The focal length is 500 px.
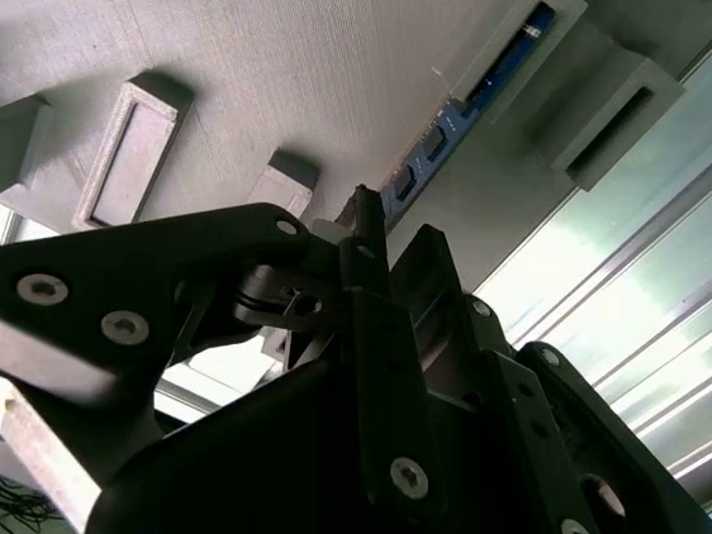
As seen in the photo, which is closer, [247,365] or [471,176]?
[471,176]

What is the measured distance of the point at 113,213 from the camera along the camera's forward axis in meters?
0.172

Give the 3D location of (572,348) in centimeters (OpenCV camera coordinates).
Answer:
(9.2, 3.5, 21.3)

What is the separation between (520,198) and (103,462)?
0.492 ft

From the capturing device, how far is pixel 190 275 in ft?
0.288

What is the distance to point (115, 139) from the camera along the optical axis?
155mm

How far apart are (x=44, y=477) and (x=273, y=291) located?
0.052 meters

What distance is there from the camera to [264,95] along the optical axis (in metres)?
0.158

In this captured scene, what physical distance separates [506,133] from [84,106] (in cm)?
13.7

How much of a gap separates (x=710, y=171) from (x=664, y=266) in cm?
3.8

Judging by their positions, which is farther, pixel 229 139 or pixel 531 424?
pixel 229 139

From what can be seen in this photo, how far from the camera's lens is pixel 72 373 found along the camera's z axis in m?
0.065

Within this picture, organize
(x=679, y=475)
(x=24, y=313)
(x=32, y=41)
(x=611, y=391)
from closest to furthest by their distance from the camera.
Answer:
1. (x=24, y=313)
2. (x=32, y=41)
3. (x=611, y=391)
4. (x=679, y=475)

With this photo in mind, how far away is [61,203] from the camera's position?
0.181m

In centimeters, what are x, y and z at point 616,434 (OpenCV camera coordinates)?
(5.1, 3.3, 9.7)

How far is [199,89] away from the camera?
157 mm

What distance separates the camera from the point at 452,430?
3.31 inches
